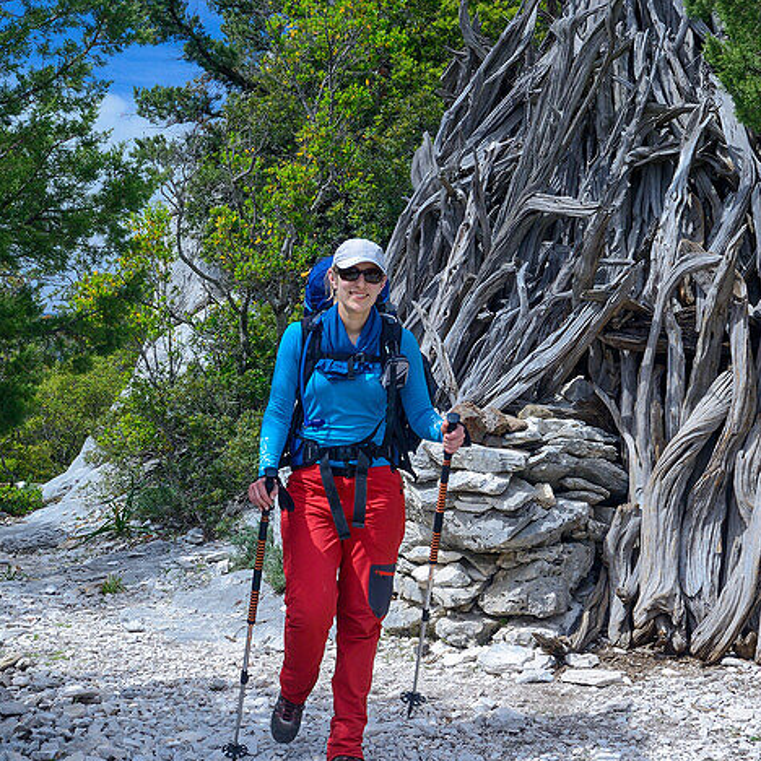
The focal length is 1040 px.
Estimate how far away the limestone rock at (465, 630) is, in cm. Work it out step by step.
Edges: (432, 629), (499, 626)
Physical span ≈ 36.3 cm
Span in pixels = √((499 - 432)² + (629 - 626)²) = 67 px
Distance from the camera = focal length · physical span / span in pixels = 1040 · 36.3 / 67 = 563.5 cm
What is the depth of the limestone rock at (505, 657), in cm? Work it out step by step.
Edges: (477, 659), (532, 659)
Physical span ≈ 28.8 cm
Span in pixels = 532 - 477 = 55 px
Distance from the camera = focal length · physical span / span in pixels = 1040 · 28.8 / 55 = 544.6 cm
